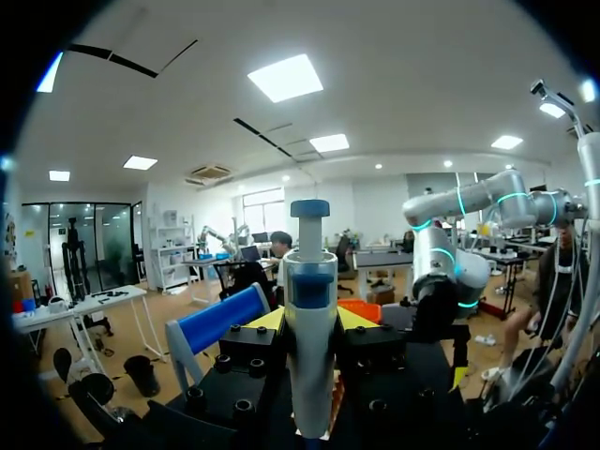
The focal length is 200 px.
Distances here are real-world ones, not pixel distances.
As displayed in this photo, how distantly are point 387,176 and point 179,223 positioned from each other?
226.48 inches

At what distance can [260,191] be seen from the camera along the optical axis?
6153mm

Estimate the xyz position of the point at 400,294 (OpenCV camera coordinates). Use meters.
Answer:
(1.475, 0.972, 2.879)

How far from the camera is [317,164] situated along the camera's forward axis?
4105mm

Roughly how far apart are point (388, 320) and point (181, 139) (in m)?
3.26

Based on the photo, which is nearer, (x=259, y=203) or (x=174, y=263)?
(x=174, y=263)

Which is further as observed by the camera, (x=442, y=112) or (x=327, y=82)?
(x=442, y=112)

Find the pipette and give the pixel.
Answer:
[309,282]

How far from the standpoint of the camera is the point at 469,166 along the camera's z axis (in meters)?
3.81

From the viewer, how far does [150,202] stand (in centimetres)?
358.5

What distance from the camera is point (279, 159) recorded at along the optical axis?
155.34 inches

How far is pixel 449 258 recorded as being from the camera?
1.103 ft

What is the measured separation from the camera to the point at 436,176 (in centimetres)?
476.8

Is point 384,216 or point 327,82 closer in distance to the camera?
point 327,82

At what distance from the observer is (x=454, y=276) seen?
317 millimetres

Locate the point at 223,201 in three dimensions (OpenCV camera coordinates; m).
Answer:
(-2.783, -1.092, 5.982)

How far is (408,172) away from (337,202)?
2.24 metres

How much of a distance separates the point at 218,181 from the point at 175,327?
206.01 inches
